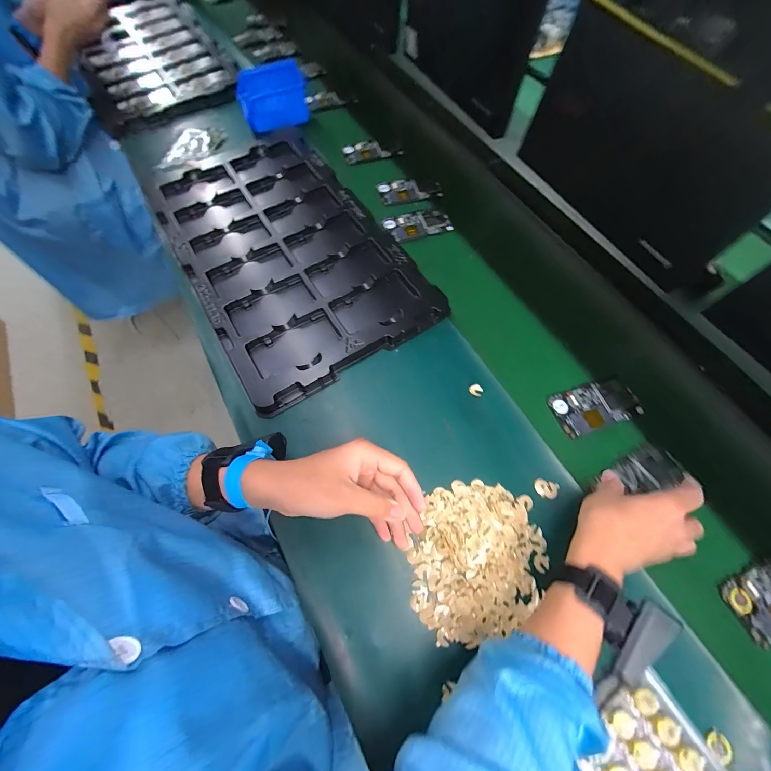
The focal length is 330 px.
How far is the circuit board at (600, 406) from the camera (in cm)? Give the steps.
Edges: (556, 419), (632, 393)
Real span ≈ 11.5 cm
Span in pixels = √((632 − 556)² + (419 − 393)²) = 80 px
Distance = focal length × real span ÷ span in pixels = 330 × 11.5 ÷ 80 = 47.4 cm
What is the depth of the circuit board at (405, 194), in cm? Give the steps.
Edges: (378, 195), (439, 186)
Real span ≈ 12.3 cm
Span in pixels = √((439 − 378)² + (195 − 186)²) = 62 px
Distance = focal length × real span ÷ span in pixels = 330 × 12.3 ÷ 62 = 65.5 cm
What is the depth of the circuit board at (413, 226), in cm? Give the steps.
Edges: (387, 232), (449, 218)
Real span ≈ 11.8 cm
Span in pixels = √((449 − 387)² + (232 − 218)²) = 64 px
Distance = focal length × real span ÷ span in pixels = 330 × 11.8 ÷ 64 = 60.8 cm
